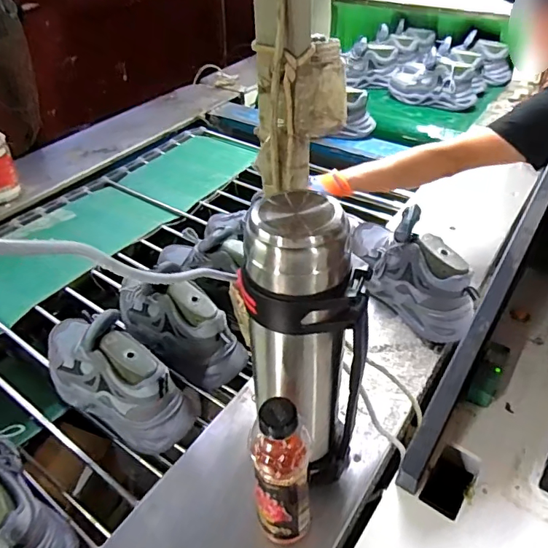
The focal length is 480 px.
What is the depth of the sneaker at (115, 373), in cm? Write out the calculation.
Edges: (58, 323), (174, 444)
True size parallel to the image plane ~ 26.0 cm
Apparent size = sqrt((174 - 58)**2 + (444 - 323)**2) = 168 px
Distance = focal length * true size / apparent size = 480 * 26.0 / 168 = 74.3 cm
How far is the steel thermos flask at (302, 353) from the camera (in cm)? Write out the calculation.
Edges: (289, 190), (332, 481)
True size parallel to the image plane ~ 33.6 cm
Apparent size = sqrt((332 - 289)**2 + (481 - 190)**2) = 294 px
Distance = focal length * true size / apparent size = 480 * 33.6 / 294 = 54.9 cm
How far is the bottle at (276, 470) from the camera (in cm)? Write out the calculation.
Edges: (279, 397), (281, 544)
True size parallel to the image plane ~ 16.8 cm
Apparent size = sqrt((281 - 279)**2 + (544 - 397)**2) = 147 px
Distance = focal length * true size / apparent size = 480 * 16.8 / 147 = 54.9 cm
